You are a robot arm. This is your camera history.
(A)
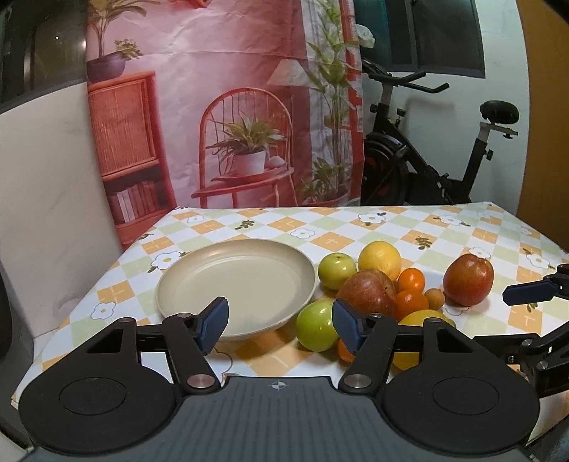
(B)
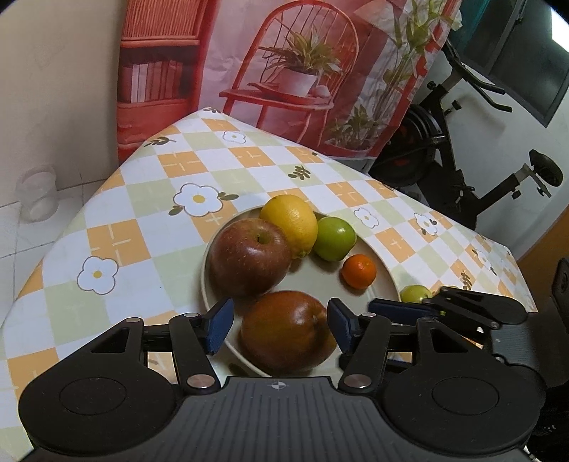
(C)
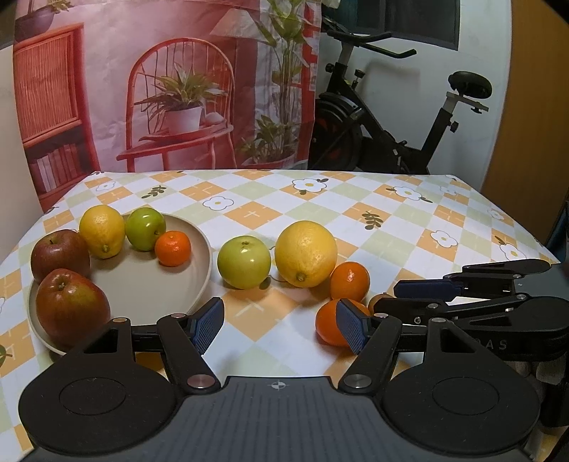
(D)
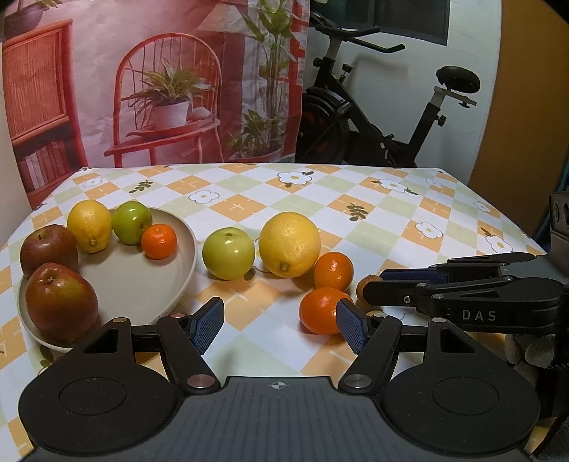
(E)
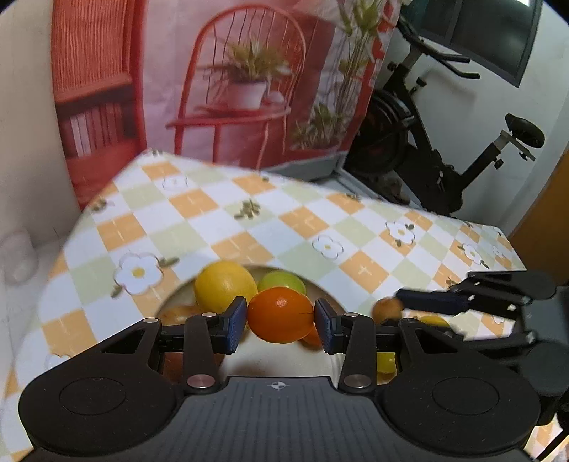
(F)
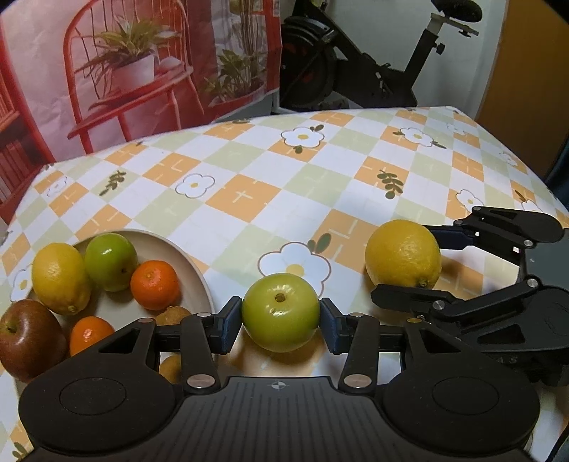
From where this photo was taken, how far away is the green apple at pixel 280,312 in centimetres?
~13.3 centimeters
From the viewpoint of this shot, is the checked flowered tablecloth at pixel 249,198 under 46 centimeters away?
yes
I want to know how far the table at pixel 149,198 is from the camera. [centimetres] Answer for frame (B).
~26.9 centimeters
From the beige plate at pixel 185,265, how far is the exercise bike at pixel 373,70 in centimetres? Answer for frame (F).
~102.4 centimeters
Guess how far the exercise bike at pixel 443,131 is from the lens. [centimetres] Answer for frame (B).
~108.7 centimeters
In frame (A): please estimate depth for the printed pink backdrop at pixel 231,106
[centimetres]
~83.6 centimeters
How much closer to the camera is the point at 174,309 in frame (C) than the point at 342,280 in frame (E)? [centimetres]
11.0 centimeters
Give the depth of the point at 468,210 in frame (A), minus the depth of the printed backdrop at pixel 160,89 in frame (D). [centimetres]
-15.6 centimeters
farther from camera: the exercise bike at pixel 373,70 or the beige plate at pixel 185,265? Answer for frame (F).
the exercise bike
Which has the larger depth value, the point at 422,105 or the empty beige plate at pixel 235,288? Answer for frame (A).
the point at 422,105
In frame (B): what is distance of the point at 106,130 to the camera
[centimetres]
~75.0 centimeters
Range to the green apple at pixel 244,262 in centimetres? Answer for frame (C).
~21.8 centimeters
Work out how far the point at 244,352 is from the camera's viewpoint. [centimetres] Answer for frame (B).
~17.3 centimeters
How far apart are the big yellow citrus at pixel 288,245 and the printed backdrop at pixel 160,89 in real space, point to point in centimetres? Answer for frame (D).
~77.5 centimeters
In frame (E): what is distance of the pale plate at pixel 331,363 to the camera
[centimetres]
~23.2 centimeters
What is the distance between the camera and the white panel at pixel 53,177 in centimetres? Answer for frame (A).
~73.7 centimeters
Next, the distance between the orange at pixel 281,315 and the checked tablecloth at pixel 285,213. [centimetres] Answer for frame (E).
~25.3 centimeters
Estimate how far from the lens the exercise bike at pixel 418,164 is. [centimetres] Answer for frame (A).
~122.0 centimeters
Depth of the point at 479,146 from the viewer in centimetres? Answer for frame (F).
~34.7 centimeters
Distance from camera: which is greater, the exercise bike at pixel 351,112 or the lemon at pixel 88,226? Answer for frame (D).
the exercise bike
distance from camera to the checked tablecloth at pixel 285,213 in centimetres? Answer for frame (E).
~38.7 centimeters
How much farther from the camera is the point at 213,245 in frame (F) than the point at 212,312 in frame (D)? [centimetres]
9.8 centimeters
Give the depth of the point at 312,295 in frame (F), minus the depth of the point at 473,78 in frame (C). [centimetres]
-52.1 centimeters
